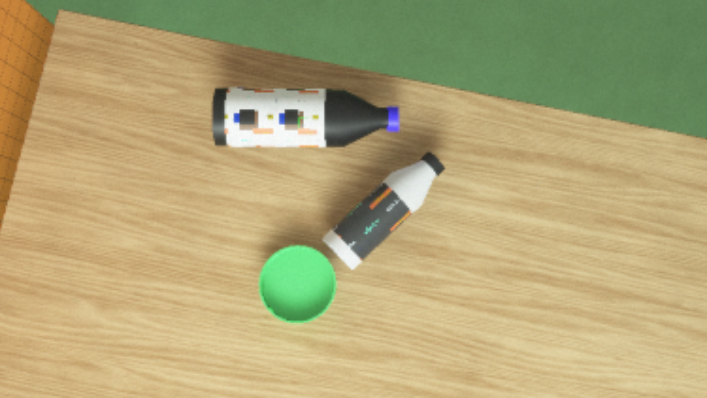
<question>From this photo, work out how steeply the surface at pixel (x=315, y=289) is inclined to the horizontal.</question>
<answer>About 0°</answer>
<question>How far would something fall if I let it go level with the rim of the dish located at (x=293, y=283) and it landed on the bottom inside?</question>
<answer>About 0.02m</answer>
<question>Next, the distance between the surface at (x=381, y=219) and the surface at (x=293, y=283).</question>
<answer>About 0.14m</answer>
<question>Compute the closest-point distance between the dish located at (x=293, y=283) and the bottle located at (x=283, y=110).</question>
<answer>About 0.12m</answer>
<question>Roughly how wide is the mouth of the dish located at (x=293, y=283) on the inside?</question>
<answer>About 0.09m</answer>
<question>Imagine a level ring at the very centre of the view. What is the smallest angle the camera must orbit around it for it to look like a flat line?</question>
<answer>About 84°</answer>
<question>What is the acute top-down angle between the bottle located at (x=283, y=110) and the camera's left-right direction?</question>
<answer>About 0°</answer>
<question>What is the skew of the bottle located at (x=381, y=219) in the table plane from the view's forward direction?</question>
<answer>About 48°</answer>
